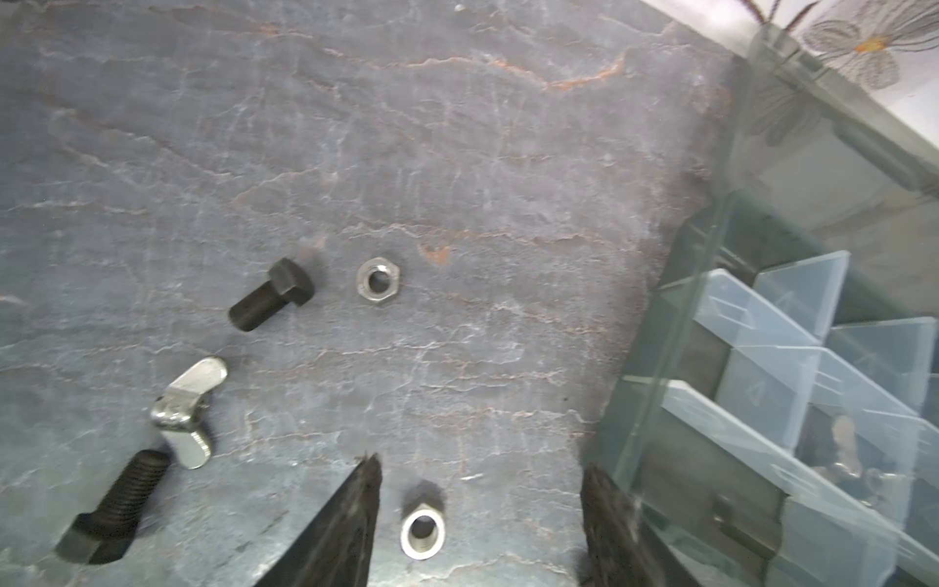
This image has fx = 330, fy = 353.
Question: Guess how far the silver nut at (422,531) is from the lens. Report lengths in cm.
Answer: 18

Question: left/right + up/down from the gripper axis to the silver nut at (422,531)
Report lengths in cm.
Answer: left by 3 and down by 11

